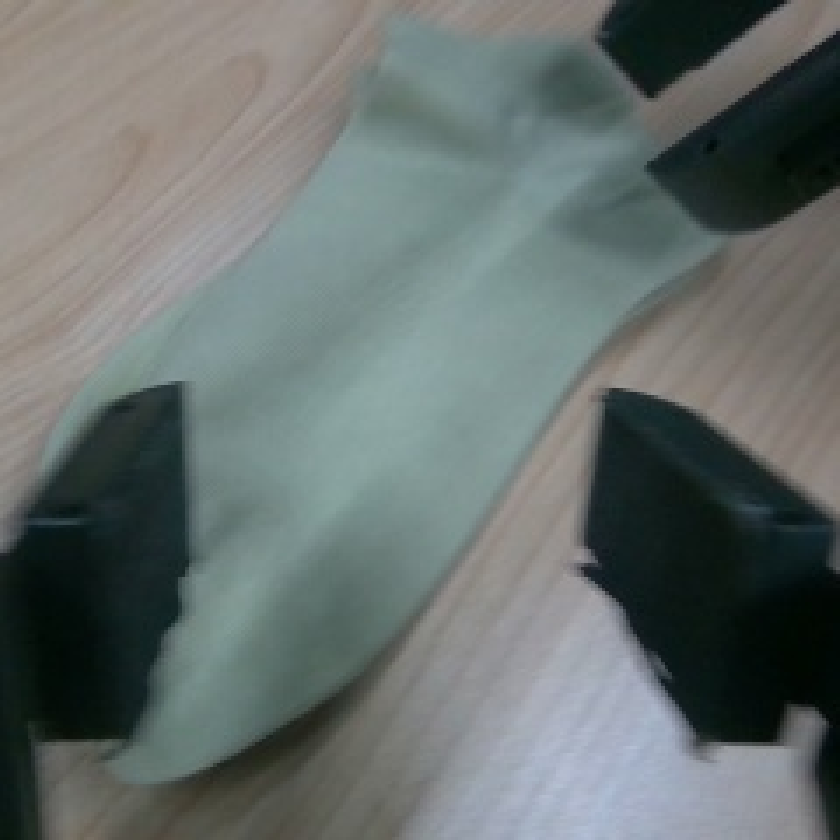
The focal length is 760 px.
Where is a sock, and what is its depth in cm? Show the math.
Position in the image: (421, 316)
Opposite edges: (205, 284), (483, 519)
Apparent size = √((483 − 205)² + (519 − 284)²) = 364 px
Actual size ≈ 8.1 cm
Distance = focal length × actual size ÷ apparent size = 760 × 8.1 ÷ 364 = 16.9 cm
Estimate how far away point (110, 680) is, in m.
0.075
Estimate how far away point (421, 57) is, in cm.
21.5
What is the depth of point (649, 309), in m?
0.187
